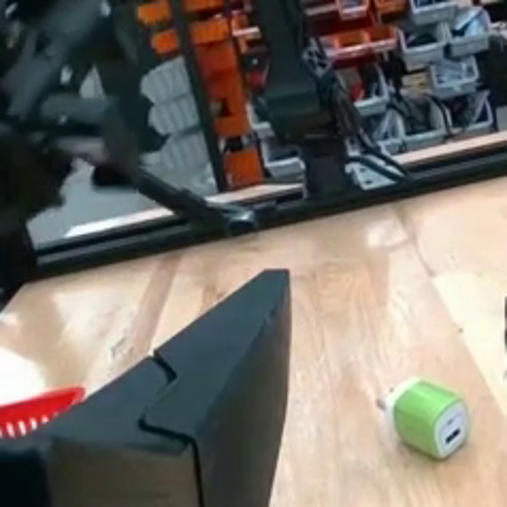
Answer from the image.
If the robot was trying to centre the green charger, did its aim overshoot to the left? yes
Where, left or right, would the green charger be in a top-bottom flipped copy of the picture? right
